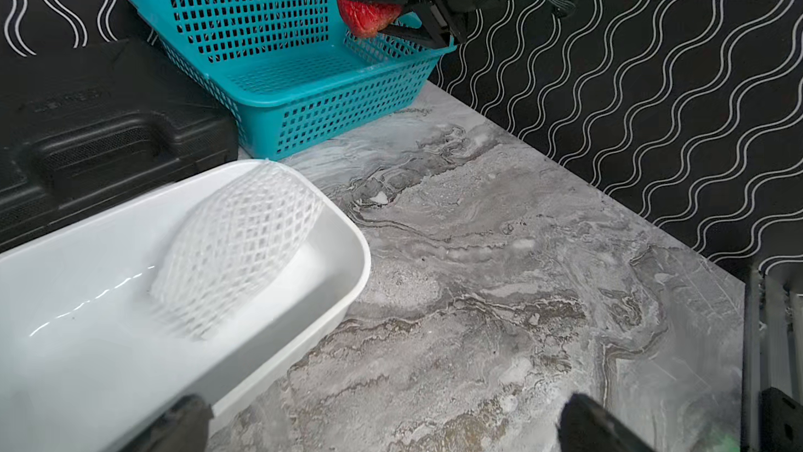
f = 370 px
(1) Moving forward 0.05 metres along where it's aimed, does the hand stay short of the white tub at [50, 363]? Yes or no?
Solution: yes
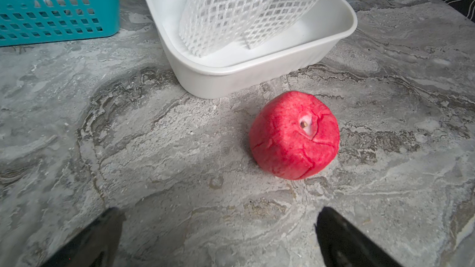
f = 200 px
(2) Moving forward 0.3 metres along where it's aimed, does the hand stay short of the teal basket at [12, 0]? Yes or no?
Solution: no
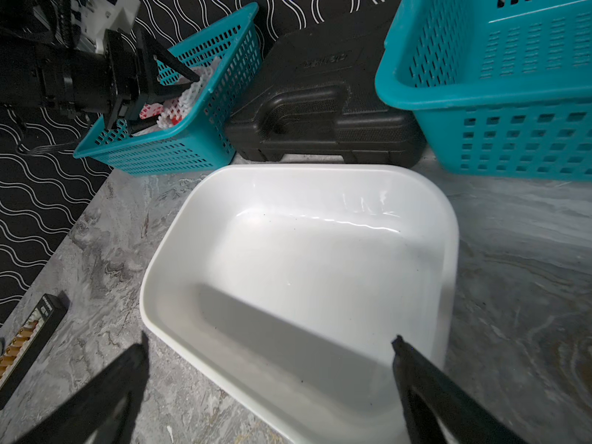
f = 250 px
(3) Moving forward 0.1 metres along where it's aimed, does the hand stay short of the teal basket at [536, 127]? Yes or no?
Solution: no
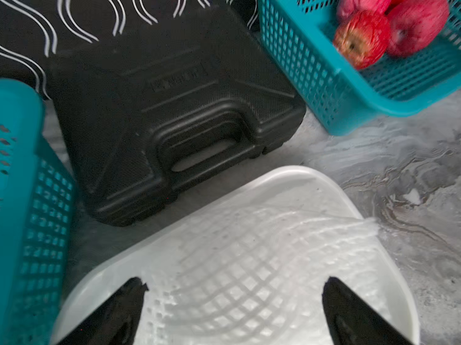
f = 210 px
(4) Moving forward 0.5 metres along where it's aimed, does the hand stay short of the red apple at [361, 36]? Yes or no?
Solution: no
